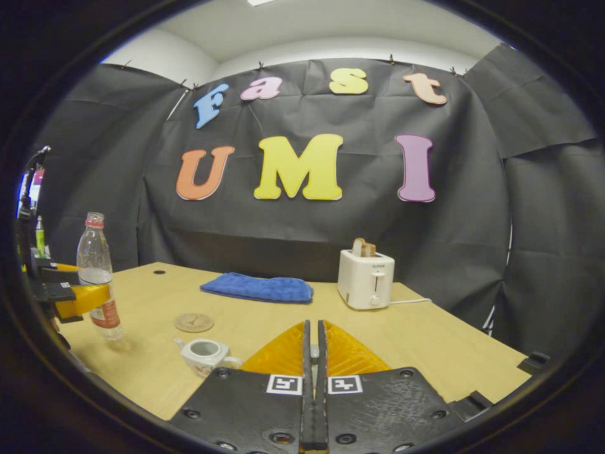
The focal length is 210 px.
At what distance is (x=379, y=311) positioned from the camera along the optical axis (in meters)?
0.494

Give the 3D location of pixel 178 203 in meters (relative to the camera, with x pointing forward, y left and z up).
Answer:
(0.888, 0.631, 0.134)

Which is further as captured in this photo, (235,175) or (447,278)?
(235,175)

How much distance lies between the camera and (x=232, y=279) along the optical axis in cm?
71.0

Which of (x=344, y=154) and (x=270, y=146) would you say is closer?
(x=344, y=154)

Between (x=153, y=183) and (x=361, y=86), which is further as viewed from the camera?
(x=153, y=183)

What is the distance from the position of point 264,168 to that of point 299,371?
2.851 ft

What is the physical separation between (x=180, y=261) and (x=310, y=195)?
29.11 inches

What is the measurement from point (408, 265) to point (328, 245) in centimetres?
34.6

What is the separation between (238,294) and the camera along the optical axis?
0.586 m

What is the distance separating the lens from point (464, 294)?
21.87 inches

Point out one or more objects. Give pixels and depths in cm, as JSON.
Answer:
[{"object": "table", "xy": [447, 340], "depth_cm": 28.0}, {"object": "white toaster", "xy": [365, 277], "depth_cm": 51.0}, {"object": "folded blue towel", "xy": [257, 288], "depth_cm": 62.9}, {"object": "teapot", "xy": [205, 352], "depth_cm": 20.9}, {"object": "round coaster", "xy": [193, 322], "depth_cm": 36.7}]

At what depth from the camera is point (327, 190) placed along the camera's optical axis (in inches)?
31.06

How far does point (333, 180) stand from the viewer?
30.90 inches

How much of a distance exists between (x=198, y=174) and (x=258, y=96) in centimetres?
58.9

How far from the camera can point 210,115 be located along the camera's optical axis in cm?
95.3

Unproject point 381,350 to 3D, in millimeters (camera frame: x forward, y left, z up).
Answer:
(301, -148, -270)

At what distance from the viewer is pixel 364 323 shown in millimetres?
436
